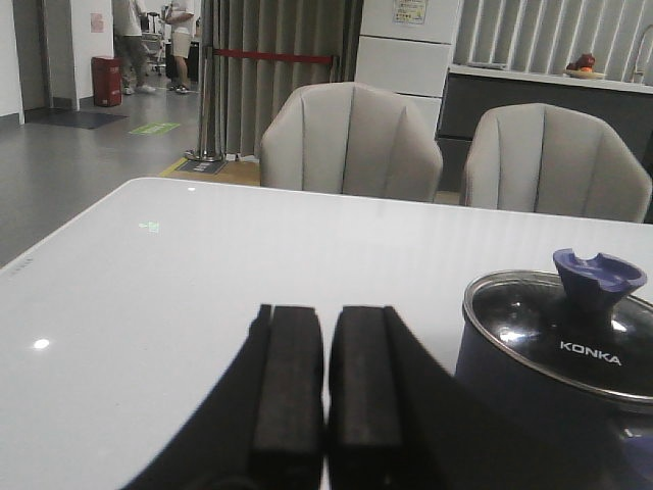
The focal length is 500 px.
[INFO] point (32, 461) z-depth (cm): 31.7
[INFO] point (133, 185) distance to camera (cm): 84.7
[INFO] point (184, 313) distance from lens (cm): 49.7
[INFO] point (316, 247) range from camera (cm): 68.7
[INFO] line length point (590, 183) to point (316, 247) (cm): 95.8
[INFO] viewer distance to point (22, 427) (cm): 34.3
[INFO] point (210, 283) z distance from camera (cm): 56.1
